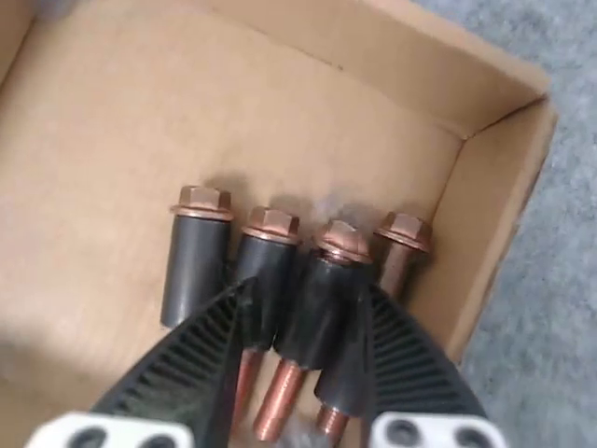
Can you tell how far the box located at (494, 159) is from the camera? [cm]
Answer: 13.6
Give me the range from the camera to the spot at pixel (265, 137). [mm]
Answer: 154
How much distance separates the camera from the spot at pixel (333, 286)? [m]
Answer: 0.134
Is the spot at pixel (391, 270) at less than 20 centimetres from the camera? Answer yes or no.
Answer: yes
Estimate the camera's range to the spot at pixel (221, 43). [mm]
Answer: 153
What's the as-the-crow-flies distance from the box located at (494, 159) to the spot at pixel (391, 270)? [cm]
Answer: 4.9
